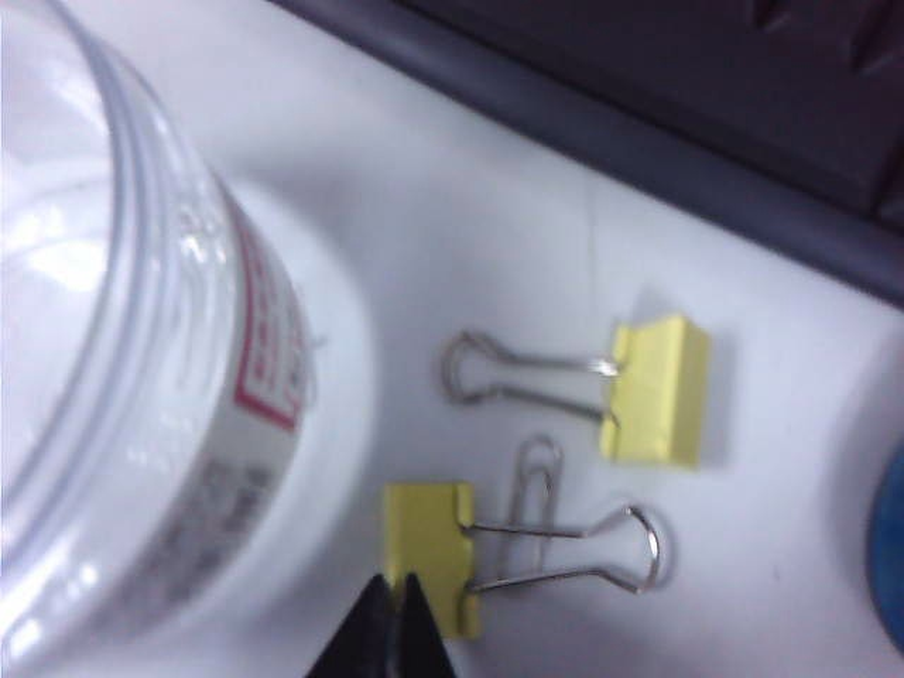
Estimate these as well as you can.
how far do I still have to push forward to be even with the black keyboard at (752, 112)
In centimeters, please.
about 5.7 cm
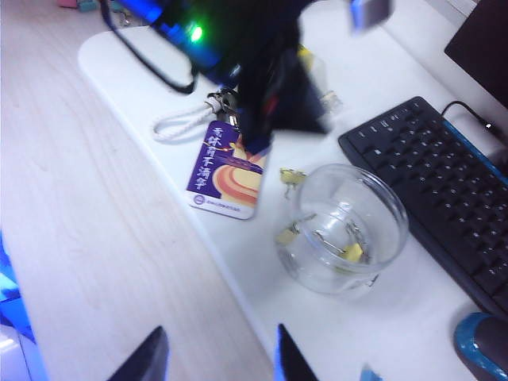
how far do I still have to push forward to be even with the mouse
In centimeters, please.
about 13.6 cm
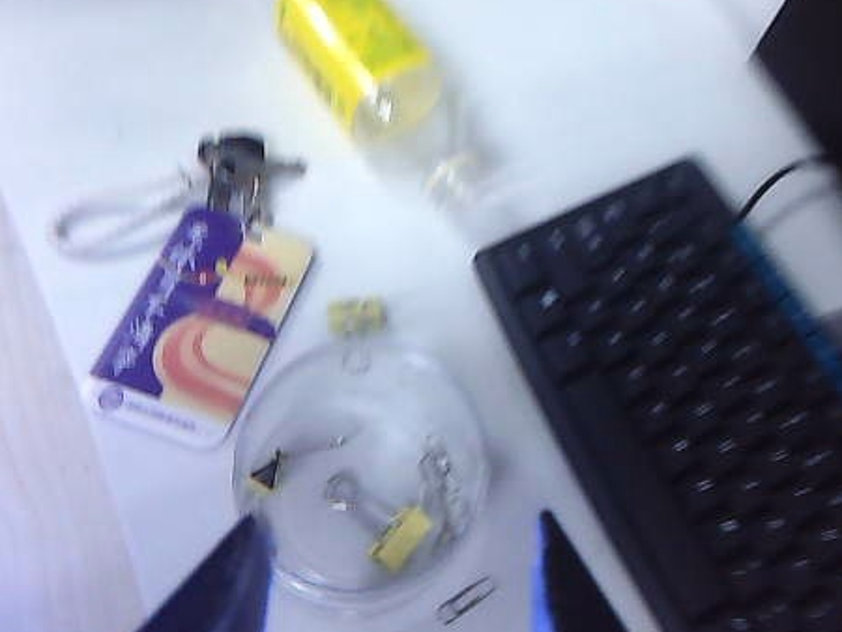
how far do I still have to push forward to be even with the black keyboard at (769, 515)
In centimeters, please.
about 19.2 cm
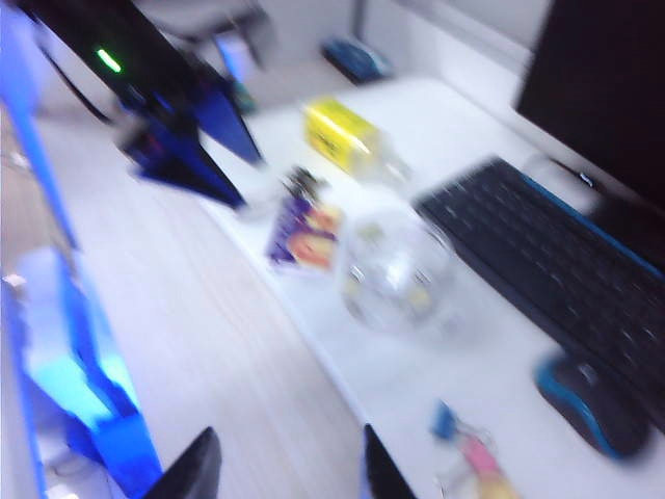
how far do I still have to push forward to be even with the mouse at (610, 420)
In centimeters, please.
about 18.7 cm
